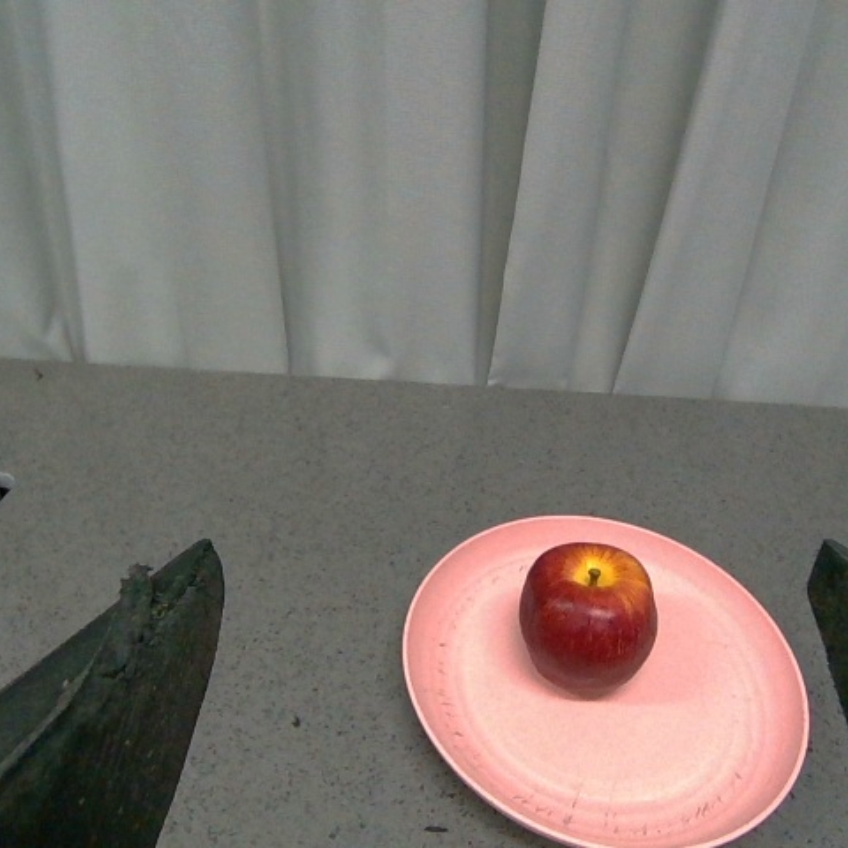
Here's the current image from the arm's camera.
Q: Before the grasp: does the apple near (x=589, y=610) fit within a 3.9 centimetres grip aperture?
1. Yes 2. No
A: 2
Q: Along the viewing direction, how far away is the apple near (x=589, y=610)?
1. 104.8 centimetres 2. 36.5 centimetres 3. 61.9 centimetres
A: 2
